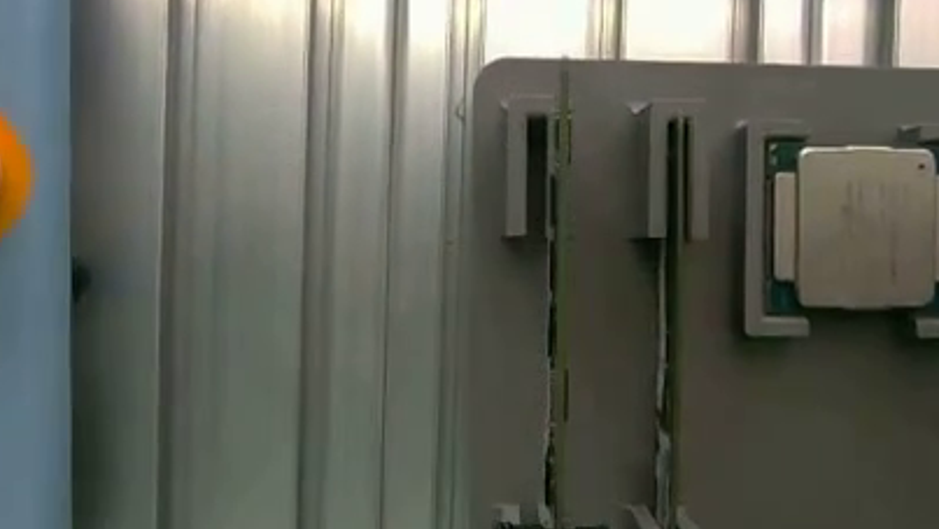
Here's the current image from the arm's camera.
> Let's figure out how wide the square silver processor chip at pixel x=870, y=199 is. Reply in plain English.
About 1.5 inches across.
